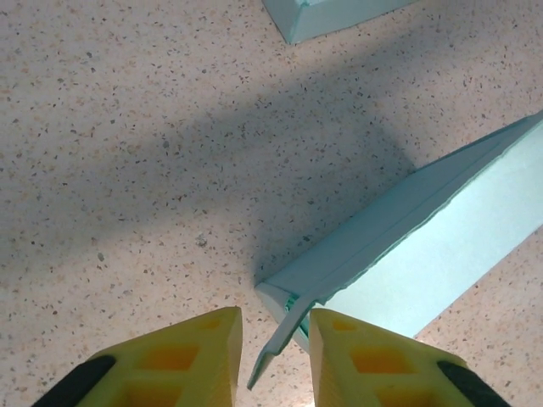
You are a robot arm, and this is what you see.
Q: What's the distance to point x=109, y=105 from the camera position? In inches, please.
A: 8.9 inches
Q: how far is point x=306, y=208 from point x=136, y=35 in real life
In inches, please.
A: 7.0 inches
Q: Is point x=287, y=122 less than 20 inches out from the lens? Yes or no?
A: Yes
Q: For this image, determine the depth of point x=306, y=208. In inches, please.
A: 9.4 inches
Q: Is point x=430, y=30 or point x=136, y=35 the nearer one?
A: Point x=136, y=35
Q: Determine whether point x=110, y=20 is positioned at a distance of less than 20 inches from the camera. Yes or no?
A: Yes
